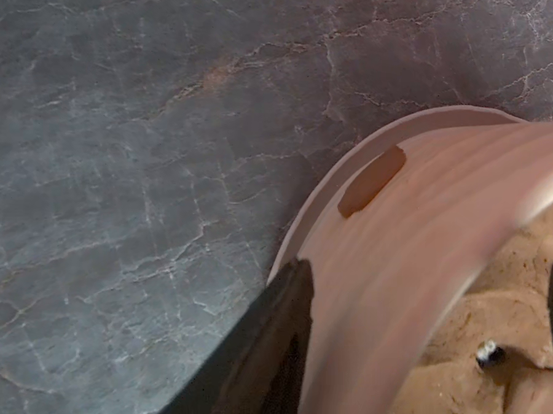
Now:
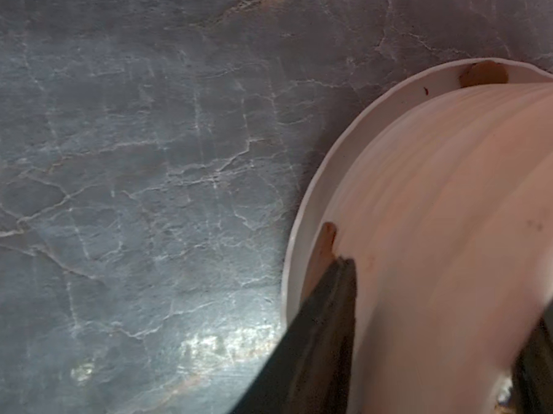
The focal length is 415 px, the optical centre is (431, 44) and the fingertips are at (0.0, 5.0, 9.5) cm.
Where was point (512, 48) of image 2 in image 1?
[460, 90]
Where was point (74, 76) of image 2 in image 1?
[19, 189]
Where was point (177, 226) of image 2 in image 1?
[135, 324]
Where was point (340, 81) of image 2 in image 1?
[289, 151]
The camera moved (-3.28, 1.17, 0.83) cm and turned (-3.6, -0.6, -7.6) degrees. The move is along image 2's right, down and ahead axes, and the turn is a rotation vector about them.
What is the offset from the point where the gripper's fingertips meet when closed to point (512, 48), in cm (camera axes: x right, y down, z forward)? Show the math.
In image 1: (460, 90)
Lens distortion: small
With the camera's turn undone = (460, 90) rotated by (3.6, 0.6, 7.6) degrees = (460, 68)
Shift in x = 460 - 512 = -52 px
Pixels from centre = 460 - 431 = 29 px
Depth = (focal length × move right - pixels from centre × move ahead) / shift = (415 × (-3.28) - 29 × 0.83) / (-52) = (-1361.2 - 24.07) / (-52) = -1385.27 / (-52) = 26.6 cm
Right of the camera = (x - centre x) × depth / focal length = (512 - 431) × 26.6 / 415 = 5.2 cm
Down from the camera = (y - centre y) × depth / focal length = (48 - 44) × 26.6 / 415 = 0.3 cm
From the fingertips = (right, down, depth) - fingertips = (5.2, 0.3, 26.6) - (0.0, 5.0, 9.5) = (5.2, -4.7, 17.1) cm
Would closing now pinch that exact spot? no
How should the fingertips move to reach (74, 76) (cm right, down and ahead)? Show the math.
In image 1: (19, 189)
Lens distortion: small
With the camera's turn undone = (19, 189) rotated by (3.6, 0.6, 7.6) degrees = (20, 106)
Shift in x = 20 - 74 = -54 px
Pixels from centre = 20 - 431 = -411 px
Depth = (focal length × move right - pixels from centre × move ahead) / shift = (415 × (-3.28) - (-411) × 0.83) / (-54) = (-1361.2 - (-341.13)) / (-54) = -1020.07 / (-54) = 18.9 cm
Right of the camera = (x - centre x) × depth / focal length = (74 - 431) × 18.9 / 415 = -16.3 cm
Down from the camera = (y - centre y) × depth / focal length = (76 - 44) × 18.9 / 415 = 1.5 cm
From the fingertips = (right, down, depth) - fingertips = (-16.3, 1.5, 18.9) - (0.0, 5.0, 9.5) = (-16.3, -3.5, 9.4) cm
Would closing now pinch that exact spot? no
